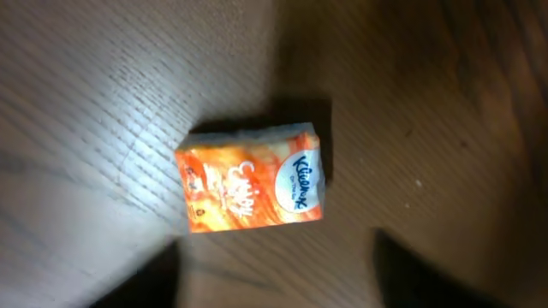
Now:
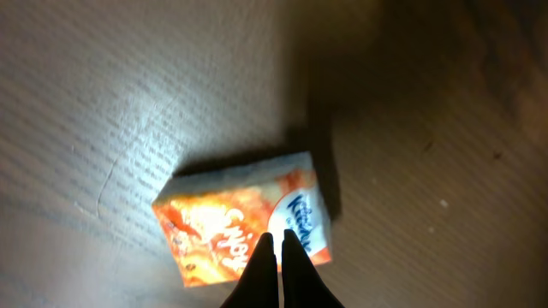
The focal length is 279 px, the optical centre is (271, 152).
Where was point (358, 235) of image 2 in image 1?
[345, 208]
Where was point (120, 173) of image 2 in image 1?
[141, 144]
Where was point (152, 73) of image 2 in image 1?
[178, 56]
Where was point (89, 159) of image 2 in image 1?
[114, 131]
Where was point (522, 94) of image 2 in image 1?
[486, 93]
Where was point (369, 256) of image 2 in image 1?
[353, 227]
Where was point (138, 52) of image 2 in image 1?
[167, 37]
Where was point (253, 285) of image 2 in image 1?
on the gripper
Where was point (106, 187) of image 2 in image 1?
[127, 157]
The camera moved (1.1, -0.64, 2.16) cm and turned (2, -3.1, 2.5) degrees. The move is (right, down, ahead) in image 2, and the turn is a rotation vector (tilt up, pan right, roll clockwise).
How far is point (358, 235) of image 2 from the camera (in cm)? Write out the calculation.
Same point in image 1: (345, 208)
Lens distortion: small
Corrected for the turn = (345, 208) rotated by (-2, 3.1, -2.5) degrees = (365, 216)
Parallax in y = 216 - 235 = -19 px
Pixels from centre = 216 - 152 = 64 px
Depth = (focal length * move down - pixels from centre * move ahead) / parallax = (279 * (-0.64) - 64 * 2.16) / (-19) = (-178.56 - 138.24) / (-19) = -316.8 / (-19) = 16.7 cm
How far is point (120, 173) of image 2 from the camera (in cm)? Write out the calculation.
Same point in image 1: (141, 144)
Lens distortion: small
Corrected for the turn = (141, 144) rotated by (-2, 3.1, -2.5) degrees = (159, 159)
Parallax in x = 159 - 120 = 39 px
Pixels from centre = 159 - 271 = -112 px
Depth = (focal length * move right - pixels from centre * move ahead) / parallax = (279 * 1.1 - (-112) * 2.16) / 39 = (306.9 - (-241.92)) / 39 = 548.82 / 39 = 14.1 cm
